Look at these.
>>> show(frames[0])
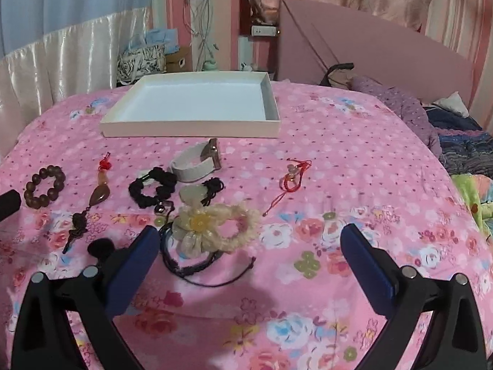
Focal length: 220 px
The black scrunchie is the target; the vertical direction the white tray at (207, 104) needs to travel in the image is down.
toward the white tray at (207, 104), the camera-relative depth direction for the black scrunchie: farther
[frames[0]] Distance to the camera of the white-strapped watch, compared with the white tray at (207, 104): closer.
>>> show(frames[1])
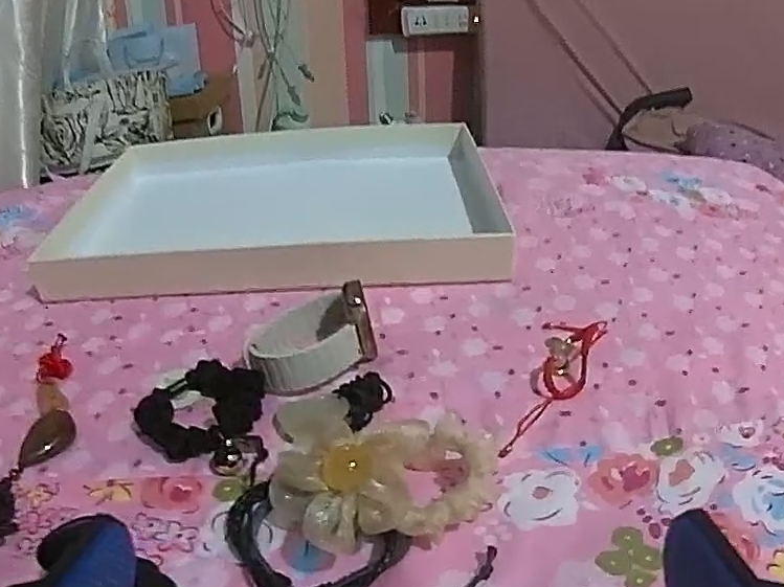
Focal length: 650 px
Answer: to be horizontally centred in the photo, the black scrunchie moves right.
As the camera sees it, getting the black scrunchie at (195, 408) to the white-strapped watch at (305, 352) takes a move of 60 mm right, 30 mm up and 7 mm back.
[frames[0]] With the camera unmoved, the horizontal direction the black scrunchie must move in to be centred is right.
